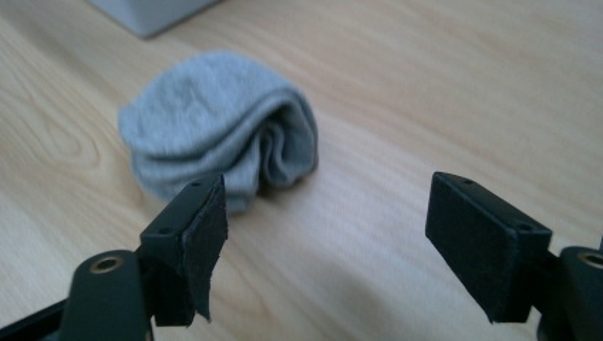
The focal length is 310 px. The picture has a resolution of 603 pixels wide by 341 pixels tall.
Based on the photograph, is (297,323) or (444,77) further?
(444,77)

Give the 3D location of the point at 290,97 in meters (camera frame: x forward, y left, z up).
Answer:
(0.122, 0.004, 0.029)

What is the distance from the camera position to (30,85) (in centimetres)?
18.6

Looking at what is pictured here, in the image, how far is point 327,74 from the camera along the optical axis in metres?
0.199

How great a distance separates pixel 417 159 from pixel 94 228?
16.3 cm

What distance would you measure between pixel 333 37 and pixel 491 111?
0.115m

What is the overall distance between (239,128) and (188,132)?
23 millimetres

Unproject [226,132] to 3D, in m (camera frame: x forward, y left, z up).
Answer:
(0.122, 0.029, 0.015)

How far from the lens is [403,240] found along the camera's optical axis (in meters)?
0.143

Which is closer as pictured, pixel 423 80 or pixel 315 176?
pixel 315 176

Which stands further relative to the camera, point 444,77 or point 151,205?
point 444,77

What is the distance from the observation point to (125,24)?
0.689ft

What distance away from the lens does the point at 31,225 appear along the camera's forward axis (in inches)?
5.55

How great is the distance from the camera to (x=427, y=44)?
21.9 cm

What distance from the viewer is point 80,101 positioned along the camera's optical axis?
0.181 metres

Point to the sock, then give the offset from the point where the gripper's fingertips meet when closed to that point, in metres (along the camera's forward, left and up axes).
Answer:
(221, 131), offset (0.009, 0.040, 0.022)

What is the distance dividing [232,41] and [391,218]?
6.26 inches

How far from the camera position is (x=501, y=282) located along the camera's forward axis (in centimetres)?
6.8
